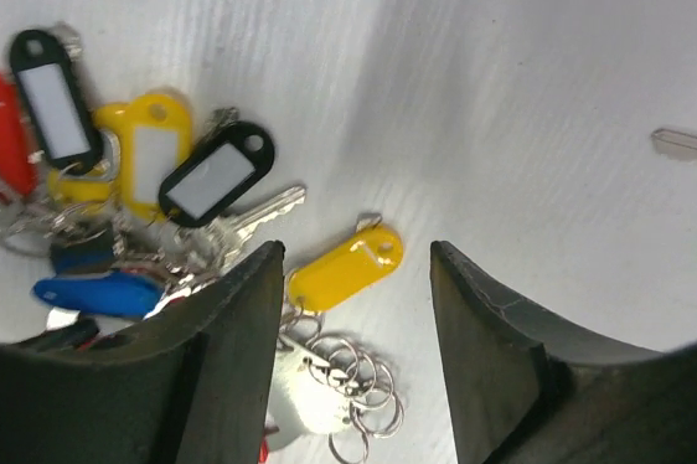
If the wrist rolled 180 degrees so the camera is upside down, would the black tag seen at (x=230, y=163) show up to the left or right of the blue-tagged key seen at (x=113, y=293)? left
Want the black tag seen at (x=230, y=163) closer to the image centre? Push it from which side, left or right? left
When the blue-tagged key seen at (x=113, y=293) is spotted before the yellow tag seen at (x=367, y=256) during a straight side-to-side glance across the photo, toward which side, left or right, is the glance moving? right
